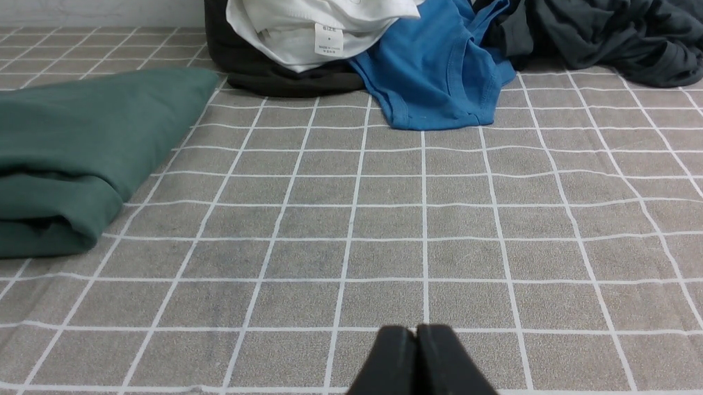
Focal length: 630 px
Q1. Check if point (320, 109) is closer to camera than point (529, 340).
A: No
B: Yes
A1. A

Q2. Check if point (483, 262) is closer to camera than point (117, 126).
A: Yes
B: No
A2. A

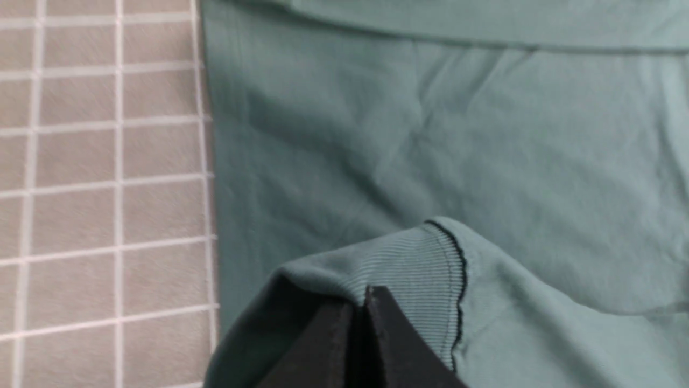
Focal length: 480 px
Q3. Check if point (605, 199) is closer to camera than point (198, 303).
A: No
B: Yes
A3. A

